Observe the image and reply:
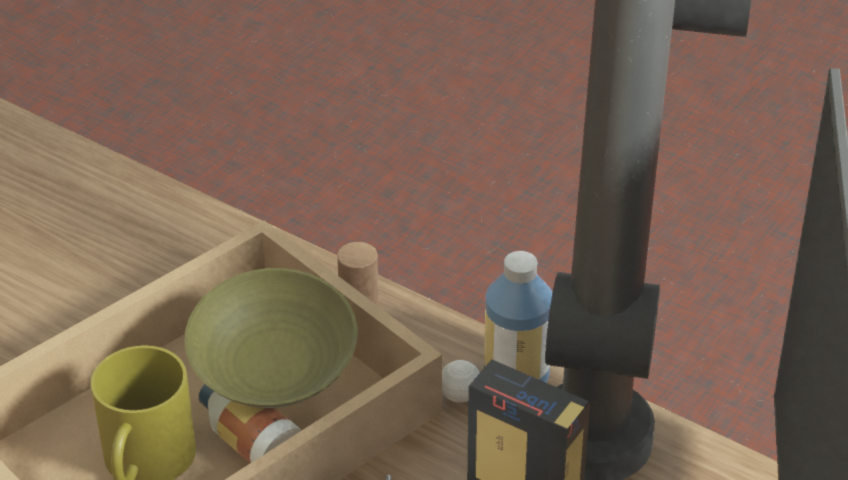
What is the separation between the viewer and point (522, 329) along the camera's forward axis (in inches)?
65.30

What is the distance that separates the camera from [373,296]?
179.5cm

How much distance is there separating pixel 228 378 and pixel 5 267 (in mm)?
341

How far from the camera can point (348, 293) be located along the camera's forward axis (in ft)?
5.623

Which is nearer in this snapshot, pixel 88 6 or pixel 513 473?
pixel 513 473

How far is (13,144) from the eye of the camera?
201.7 centimetres

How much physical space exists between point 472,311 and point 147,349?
1.327m

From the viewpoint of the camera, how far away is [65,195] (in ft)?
6.390

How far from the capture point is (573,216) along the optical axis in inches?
121.79

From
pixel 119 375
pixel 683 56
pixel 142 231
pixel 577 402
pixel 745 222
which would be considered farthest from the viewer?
pixel 683 56

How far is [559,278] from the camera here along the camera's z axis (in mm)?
1558

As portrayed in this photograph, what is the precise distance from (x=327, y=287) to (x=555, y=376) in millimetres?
239

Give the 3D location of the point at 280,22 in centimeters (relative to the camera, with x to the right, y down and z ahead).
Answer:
(-28.1, -42.6, 355.1)

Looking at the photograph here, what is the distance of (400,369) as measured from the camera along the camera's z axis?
163.6 cm

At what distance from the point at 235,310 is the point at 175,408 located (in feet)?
0.449

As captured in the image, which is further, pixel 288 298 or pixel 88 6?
pixel 88 6

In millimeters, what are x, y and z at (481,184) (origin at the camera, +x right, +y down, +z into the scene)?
(100, -97, 3161)

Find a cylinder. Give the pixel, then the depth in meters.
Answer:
[359, 268], 1.762 meters

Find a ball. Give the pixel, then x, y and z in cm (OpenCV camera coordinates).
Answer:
(458, 380), at (3.2, 13.0, 168.2)
